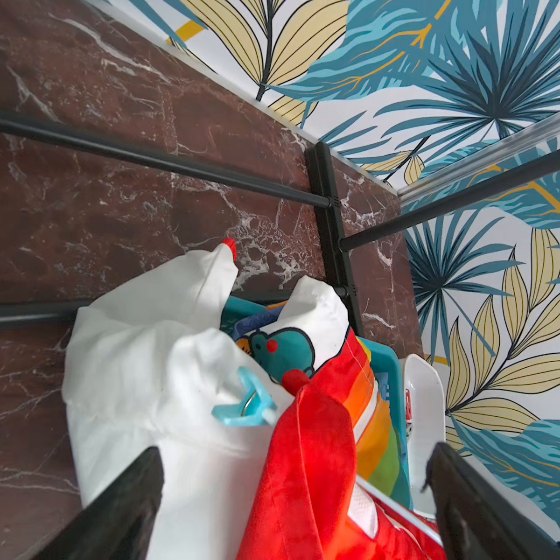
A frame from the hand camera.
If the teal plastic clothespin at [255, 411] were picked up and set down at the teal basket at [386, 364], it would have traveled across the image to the right.
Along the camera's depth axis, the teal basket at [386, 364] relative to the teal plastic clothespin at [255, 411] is farther.
